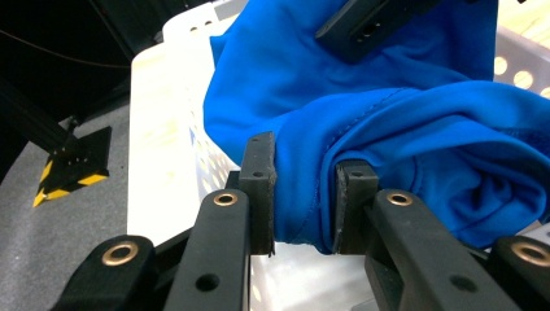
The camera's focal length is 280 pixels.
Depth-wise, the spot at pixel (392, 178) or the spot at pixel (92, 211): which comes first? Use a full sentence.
Looking at the spot at pixel (392, 178) and the spot at pixel (92, 211), the camera sits closer to the spot at pixel (392, 178).
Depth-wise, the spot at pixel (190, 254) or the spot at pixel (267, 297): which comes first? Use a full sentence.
Looking at the spot at pixel (190, 254) and the spot at pixel (267, 297), the camera sits closer to the spot at pixel (190, 254).
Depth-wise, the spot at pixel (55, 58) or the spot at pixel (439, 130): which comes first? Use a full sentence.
Looking at the spot at pixel (55, 58) and the spot at pixel (439, 130), the camera sits closer to the spot at pixel (439, 130).
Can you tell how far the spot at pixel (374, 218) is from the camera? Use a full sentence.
Looking through the camera, the spot at pixel (374, 218) is about 7.4 cm away.
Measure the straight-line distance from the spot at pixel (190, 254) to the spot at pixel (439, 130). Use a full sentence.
distance from the spot at pixel (190, 254) to the spot at pixel (439, 130) is roughly 7.8 cm
